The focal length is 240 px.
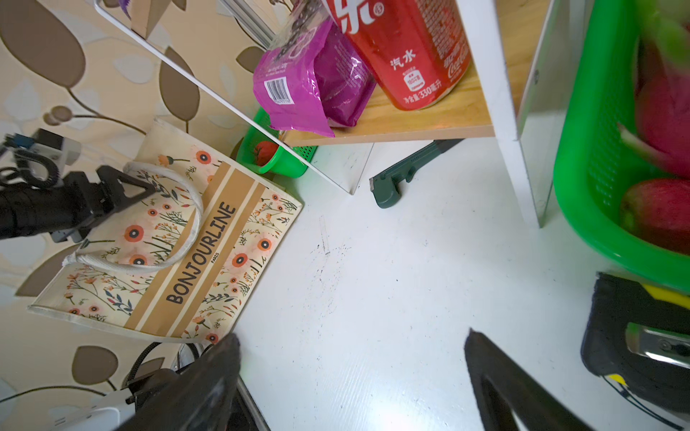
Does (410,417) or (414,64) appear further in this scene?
(410,417)

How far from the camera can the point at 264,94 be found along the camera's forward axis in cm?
27.2

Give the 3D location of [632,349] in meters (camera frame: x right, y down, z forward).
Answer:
(0.187, 0.089, 0.161)

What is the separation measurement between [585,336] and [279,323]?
42.2 cm

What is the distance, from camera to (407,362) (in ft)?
0.915

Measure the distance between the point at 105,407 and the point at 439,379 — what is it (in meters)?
0.470

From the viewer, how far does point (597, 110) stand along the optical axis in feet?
0.589

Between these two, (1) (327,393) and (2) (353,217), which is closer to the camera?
(1) (327,393)

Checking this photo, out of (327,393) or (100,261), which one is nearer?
(327,393)

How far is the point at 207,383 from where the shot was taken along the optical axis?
3.04 inches

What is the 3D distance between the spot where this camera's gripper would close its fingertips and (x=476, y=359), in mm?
45

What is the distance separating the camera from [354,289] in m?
0.368

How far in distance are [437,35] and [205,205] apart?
48.8 centimetres

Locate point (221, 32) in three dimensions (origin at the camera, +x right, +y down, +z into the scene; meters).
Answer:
(-0.353, -0.441, 0.640)

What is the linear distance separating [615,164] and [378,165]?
0.294 m

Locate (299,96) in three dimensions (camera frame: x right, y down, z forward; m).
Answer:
(-0.050, -0.097, 0.221)

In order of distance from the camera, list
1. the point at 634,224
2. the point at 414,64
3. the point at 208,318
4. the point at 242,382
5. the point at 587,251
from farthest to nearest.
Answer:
the point at 208,318, the point at 242,382, the point at 587,251, the point at 634,224, the point at 414,64

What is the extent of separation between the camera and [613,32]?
0.192 m

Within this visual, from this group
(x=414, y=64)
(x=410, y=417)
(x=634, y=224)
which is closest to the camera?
(x=414, y=64)

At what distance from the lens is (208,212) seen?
48.1cm

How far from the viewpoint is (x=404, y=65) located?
0.497 feet

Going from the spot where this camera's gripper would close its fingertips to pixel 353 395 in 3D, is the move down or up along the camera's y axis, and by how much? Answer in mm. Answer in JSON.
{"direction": "down", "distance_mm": 171}

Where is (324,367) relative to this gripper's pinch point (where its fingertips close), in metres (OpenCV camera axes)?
(-0.042, 0.163, 0.254)

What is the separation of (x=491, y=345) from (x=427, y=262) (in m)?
0.235

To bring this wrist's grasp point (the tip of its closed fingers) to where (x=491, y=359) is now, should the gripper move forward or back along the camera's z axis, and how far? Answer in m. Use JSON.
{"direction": "back", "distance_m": 0.020}

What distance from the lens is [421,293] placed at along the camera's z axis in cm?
30.0

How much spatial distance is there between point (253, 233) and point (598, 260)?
0.547 m
